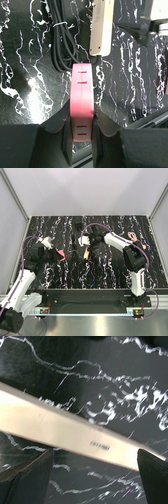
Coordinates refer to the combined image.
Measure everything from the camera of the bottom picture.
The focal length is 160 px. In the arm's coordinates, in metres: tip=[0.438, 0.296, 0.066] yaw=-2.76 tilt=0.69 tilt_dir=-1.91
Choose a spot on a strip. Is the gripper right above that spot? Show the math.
Strip: at (48, 425)
Going straight down, the gripper lands at: (90, 449)
Error right in the image ≈ -0.038 m
Error up in the image ≈ 0.031 m
Image right, in the arm's axes = (cos(yaw), sin(yaw)) = (cos(-2.76), sin(-2.76)) = (-0.928, -0.372)
Image up, in the arm's axes = (-sin(yaw), cos(yaw)) = (0.372, -0.928)
Move = error right × image right + error up × image up = -0.038 × (-0.928, -0.372) + 0.031 × (0.372, -0.928) = (0.047, -0.015) m
Target = tip + move = (0.438, 0.296) + (0.047, -0.015) = (0.485, 0.281) m
Length of the move = √(0.047² + (-0.015)²) = 0.049 m
Lined up (within 0.02 m)? 0.049 ≥ 0.02, so no
